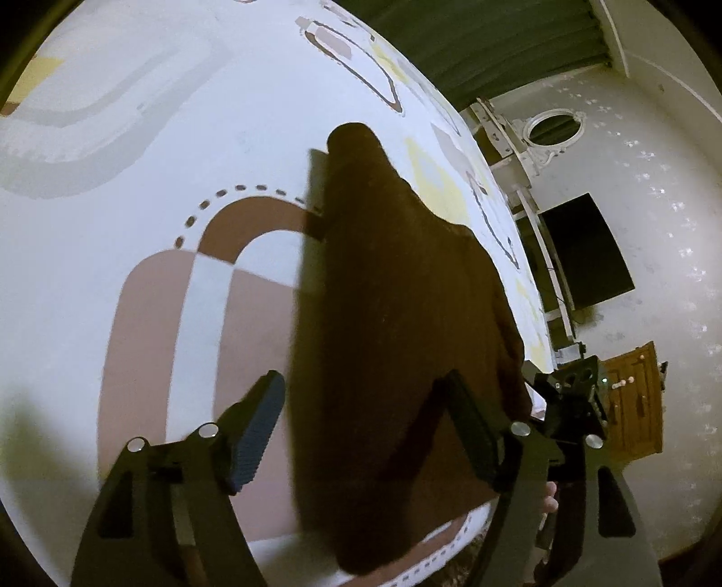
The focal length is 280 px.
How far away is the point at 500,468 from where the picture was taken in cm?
6.2

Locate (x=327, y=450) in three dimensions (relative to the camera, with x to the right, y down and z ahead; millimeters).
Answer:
(-15, 59, 100)

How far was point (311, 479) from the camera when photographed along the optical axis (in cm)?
9.5

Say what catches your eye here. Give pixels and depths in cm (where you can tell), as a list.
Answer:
- dark brown garment (397, 316): 11.6 cm
- wooden cabinet (636, 407)
- dark screen (587, 253): 131.7 cm

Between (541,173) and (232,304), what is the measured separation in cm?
247.2

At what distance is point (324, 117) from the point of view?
19.5 centimetres

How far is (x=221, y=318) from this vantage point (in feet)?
0.309

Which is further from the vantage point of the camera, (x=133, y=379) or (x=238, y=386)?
(x=238, y=386)

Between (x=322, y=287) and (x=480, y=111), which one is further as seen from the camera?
(x=480, y=111)

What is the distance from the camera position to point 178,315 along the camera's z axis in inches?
3.22

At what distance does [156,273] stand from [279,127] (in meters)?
0.129

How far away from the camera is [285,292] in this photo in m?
0.119

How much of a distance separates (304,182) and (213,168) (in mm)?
58

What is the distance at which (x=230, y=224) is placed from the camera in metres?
0.108

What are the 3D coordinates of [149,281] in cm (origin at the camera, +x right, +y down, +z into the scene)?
(-7.6, -0.8, 7.6)

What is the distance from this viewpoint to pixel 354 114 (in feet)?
0.798

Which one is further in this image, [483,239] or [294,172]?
[483,239]

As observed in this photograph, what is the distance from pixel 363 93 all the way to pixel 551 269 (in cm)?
155.5
